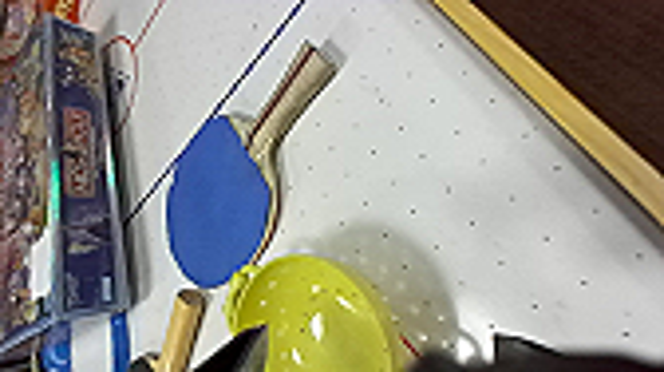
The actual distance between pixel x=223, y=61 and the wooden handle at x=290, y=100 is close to 5.5 inches.
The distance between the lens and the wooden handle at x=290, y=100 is 11.2 inches.
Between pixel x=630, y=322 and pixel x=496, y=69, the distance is 5.7 inches.
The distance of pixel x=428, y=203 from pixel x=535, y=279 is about 2.8 inches.
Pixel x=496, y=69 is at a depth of 8.3 inches.
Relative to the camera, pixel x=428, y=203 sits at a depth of 9.0 inches.
